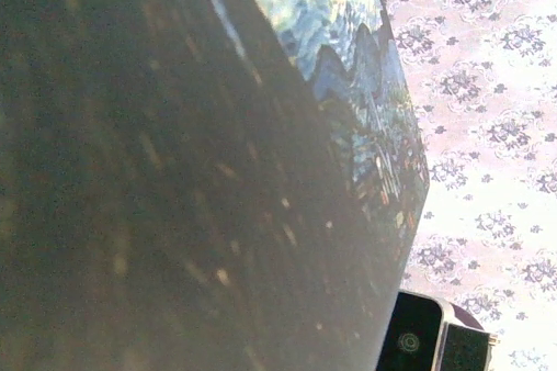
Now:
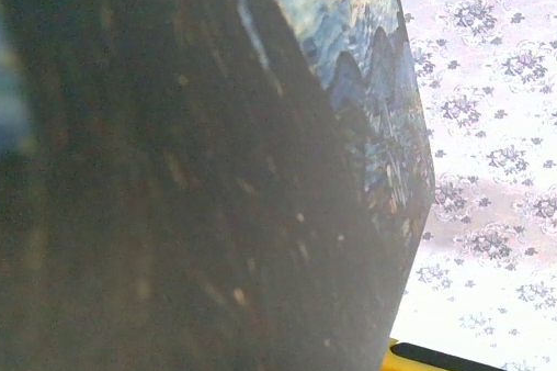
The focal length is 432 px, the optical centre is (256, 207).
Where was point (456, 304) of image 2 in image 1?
hidden
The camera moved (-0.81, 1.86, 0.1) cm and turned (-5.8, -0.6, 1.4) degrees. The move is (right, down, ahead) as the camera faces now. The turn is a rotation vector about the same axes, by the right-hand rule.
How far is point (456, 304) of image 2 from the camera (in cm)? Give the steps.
Same point in image 1: hidden, so can't triangulate
Estimated depth ≈ 60.9 cm
